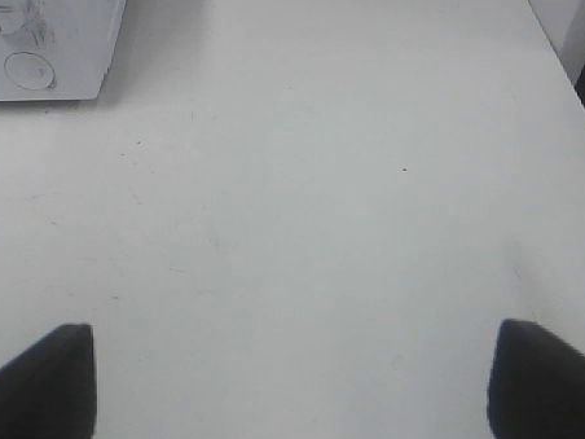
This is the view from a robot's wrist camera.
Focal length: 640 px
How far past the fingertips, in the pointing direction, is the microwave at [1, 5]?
Around 35.6 centimeters

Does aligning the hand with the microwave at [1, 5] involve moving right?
No

